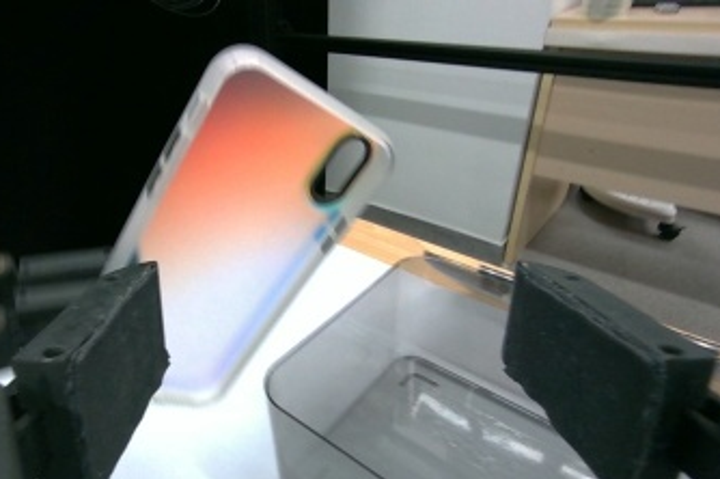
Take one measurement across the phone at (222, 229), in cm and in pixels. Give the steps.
True size ≈ 7.0 cm
Endpoints: (150, 175), (298, 286)
Size in pixels = √((298 − 150)² + (286 − 175)²) = 185 px
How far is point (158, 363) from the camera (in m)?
0.097
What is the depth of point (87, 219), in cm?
128.4
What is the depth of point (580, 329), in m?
0.086
